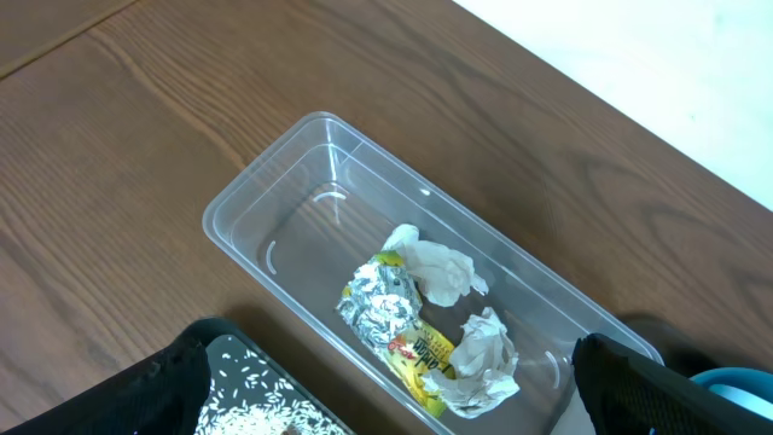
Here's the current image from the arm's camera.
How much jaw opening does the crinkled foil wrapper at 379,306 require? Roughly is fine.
7 cm
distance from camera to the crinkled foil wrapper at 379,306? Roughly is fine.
31 cm
